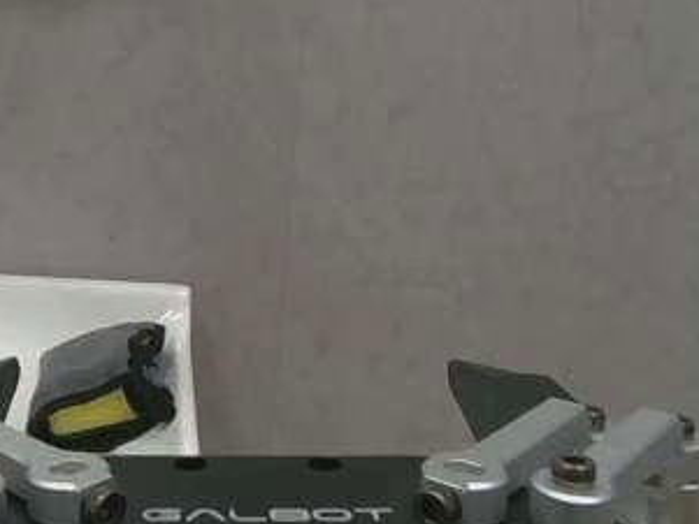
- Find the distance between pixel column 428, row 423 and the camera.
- 89.6 cm
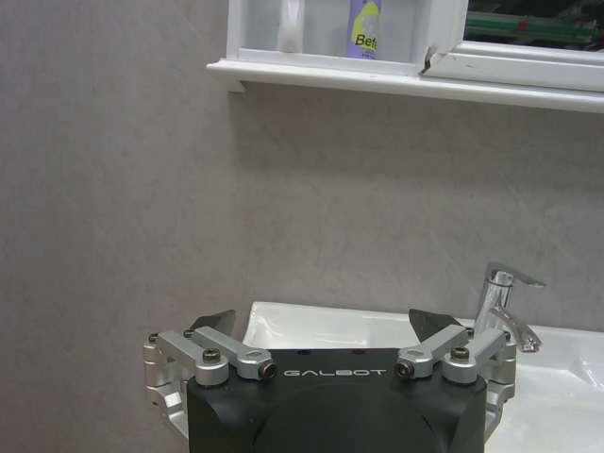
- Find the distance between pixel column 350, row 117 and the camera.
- 62.3 cm
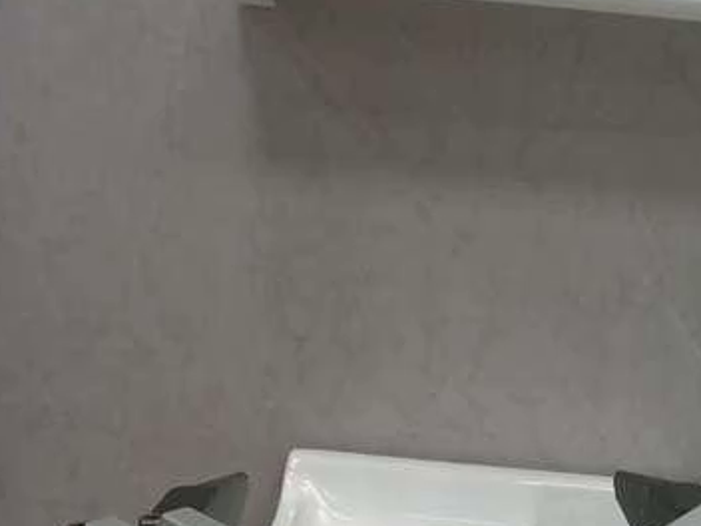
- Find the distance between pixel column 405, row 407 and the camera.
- 66.5 cm
